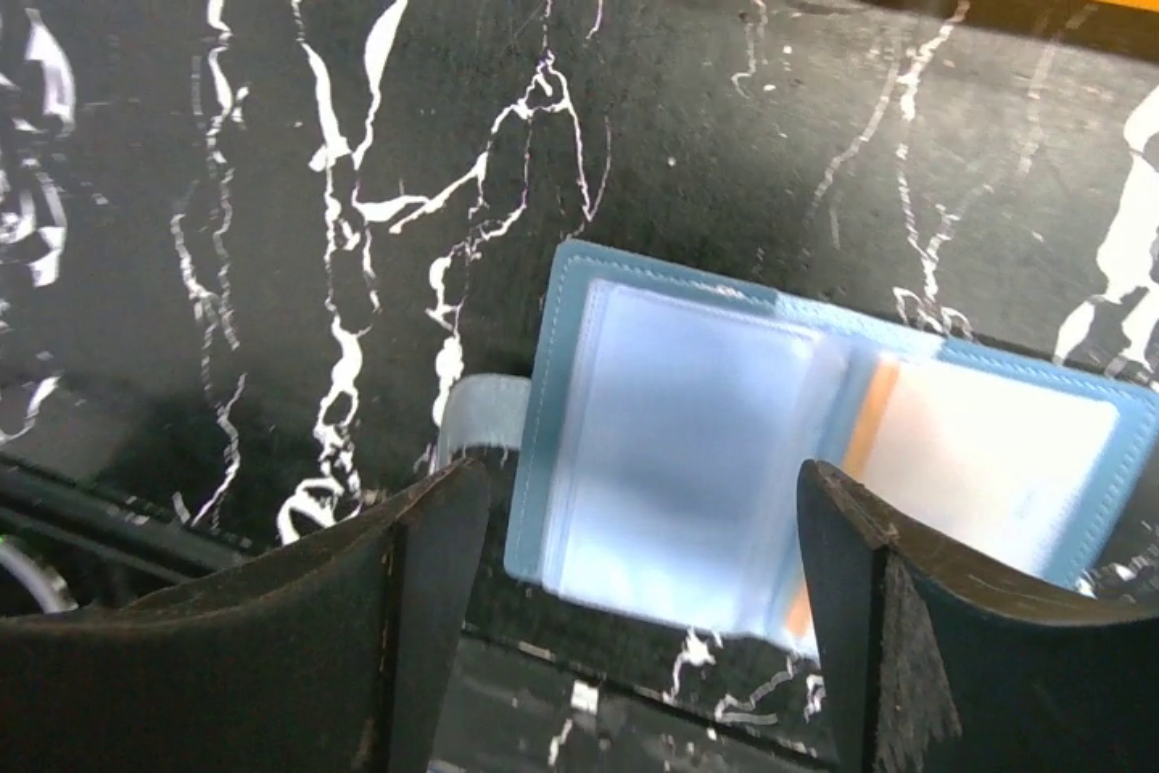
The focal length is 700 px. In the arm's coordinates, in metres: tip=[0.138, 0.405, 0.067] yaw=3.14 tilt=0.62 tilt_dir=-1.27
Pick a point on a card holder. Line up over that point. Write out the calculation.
Card holder: at (713, 379)
Where the gripper would land: (674, 418)
Error right in the picture ≈ 0.010 m
Error up in the picture ≈ 0.011 m
Picture right, in the arm's axes = (cos(yaw), sin(yaw)) = (cos(3.14), sin(3.14)) = (-1.000, 0.002)
Picture up, in the arm's axes = (-sin(yaw), cos(yaw)) = (-0.002, -1.000)
Move = error right × picture right + error up × picture up = 0.010 × (-1.000, 0.002) + 0.011 × (-0.002, -1.000) = (-0.010, -0.011) m
Target = tip + move = (0.138, 0.405) + (-0.010, -0.011) = (0.128, 0.394) m
Length of the move = √((-0.010)² + (-0.011)²) = 0.015 m
Lined up already (within 0.02 m)? 0.015 < 0.02, so yes
